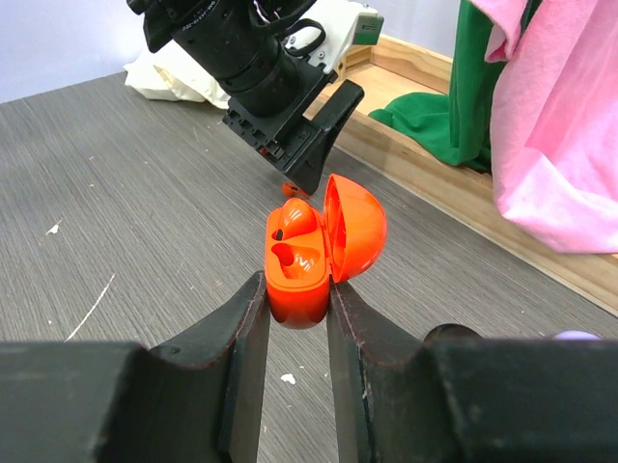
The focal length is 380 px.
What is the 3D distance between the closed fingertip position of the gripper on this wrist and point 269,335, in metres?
0.16

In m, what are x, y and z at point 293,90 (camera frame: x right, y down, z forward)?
(-0.009, -0.118, 0.307)

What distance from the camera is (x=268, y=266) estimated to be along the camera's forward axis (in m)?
0.12

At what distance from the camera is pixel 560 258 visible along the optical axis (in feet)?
1.05

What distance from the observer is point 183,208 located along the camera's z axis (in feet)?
1.29

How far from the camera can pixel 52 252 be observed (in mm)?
352

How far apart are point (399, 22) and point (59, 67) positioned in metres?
0.58

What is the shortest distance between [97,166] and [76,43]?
1.013 ft

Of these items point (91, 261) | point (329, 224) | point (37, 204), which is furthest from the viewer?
point (37, 204)

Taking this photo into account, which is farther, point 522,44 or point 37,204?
point 37,204

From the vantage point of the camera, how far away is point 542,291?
32.8 cm

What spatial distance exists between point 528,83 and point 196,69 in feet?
1.31

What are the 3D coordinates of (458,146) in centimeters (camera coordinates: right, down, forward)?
(15.4, -9.0, 37.8)

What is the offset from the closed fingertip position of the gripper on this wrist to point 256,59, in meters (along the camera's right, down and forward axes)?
(-0.031, -0.143, 0.118)

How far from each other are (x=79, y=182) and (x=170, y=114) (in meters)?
0.17

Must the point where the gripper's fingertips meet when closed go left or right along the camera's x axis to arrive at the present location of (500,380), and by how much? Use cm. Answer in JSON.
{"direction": "right", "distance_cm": 1.9}

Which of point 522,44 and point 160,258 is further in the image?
point 160,258

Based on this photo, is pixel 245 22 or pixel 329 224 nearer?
pixel 329 224

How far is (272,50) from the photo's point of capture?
0.28m

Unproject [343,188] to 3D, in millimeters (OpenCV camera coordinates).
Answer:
(12, -15, 120)

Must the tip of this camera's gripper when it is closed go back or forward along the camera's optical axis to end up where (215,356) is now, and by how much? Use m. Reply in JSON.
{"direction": "back", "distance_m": 0.082}

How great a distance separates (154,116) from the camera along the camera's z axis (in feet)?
1.73

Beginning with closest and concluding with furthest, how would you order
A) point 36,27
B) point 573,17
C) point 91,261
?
point 573,17 → point 91,261 → point 36,27

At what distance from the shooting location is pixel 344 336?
0.09 metres

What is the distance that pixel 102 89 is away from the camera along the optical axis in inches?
22.82

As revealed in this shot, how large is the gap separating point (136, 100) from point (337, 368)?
57.5 centimetres

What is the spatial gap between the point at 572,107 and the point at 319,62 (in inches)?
8.16
